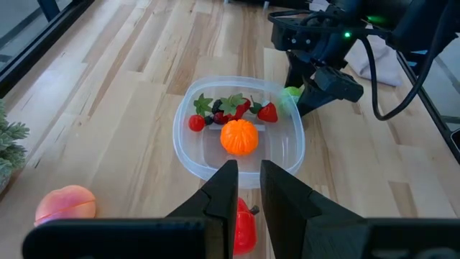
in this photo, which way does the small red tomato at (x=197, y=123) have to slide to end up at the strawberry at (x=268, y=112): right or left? Right
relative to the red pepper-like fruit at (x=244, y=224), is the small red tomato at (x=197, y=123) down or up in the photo Up
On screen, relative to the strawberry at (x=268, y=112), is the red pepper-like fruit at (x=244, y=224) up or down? Down
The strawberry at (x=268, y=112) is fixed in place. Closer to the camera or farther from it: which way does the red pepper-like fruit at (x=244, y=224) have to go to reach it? Farther
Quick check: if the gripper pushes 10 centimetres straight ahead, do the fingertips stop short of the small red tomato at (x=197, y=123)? Yes
